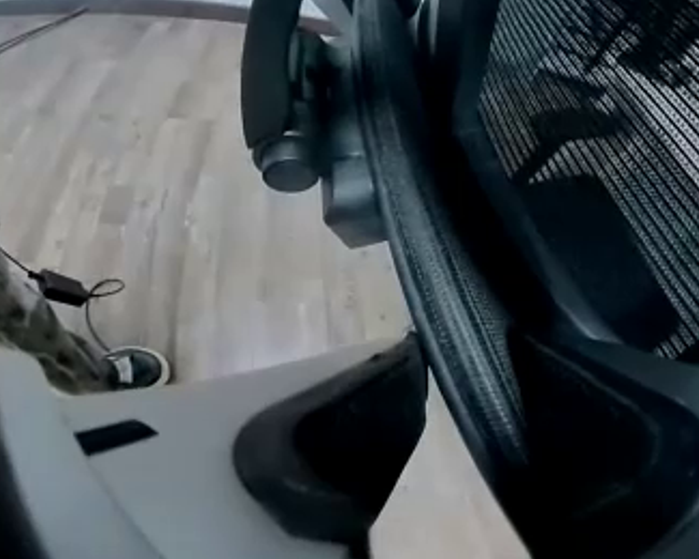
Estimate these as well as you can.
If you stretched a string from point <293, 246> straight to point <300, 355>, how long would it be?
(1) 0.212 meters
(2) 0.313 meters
2

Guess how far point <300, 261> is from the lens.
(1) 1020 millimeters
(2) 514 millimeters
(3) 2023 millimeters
1

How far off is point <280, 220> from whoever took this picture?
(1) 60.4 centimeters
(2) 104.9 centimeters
2

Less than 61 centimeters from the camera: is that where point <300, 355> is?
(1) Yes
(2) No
2

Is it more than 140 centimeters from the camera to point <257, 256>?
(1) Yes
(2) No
2

